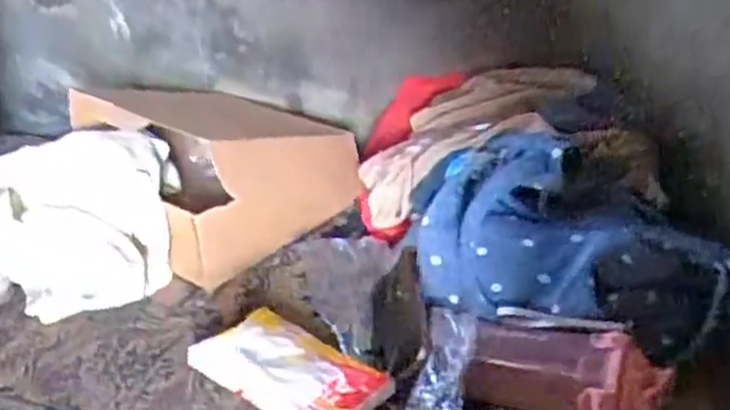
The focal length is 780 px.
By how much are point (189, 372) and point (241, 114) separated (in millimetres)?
426

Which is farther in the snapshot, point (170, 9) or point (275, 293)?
point (170, 9)

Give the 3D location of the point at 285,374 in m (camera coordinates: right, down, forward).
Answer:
(-0.066, 0.140, 0.633)

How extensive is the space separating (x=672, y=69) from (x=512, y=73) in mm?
182

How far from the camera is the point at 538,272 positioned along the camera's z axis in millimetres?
717

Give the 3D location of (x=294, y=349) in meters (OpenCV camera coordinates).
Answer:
(-0.063, 0.128, 0.683)

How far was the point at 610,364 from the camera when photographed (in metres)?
0.643

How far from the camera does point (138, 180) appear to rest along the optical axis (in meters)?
0.822

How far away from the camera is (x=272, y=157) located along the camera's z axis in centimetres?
85.1

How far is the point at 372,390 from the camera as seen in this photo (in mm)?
679

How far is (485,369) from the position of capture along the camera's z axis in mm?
679

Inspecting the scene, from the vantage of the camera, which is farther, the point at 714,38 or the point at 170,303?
the point at 170,303

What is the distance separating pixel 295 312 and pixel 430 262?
16.3 cm

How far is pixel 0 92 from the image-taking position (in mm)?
1122

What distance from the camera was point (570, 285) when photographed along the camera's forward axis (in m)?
0.713

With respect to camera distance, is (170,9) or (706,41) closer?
(706,41)

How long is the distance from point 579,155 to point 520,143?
56 millimetres

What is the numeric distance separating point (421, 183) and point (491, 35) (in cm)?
30.5

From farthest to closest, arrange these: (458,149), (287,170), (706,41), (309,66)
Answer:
(309,66), (287,170), (458,149), (706,41)

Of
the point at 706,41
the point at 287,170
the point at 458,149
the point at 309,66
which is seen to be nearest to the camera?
the point at 706,41

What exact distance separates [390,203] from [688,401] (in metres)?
0.385

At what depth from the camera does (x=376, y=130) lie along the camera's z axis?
1.019 meters

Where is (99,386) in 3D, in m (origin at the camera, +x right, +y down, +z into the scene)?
(-0.255, 0.174, 0.728)
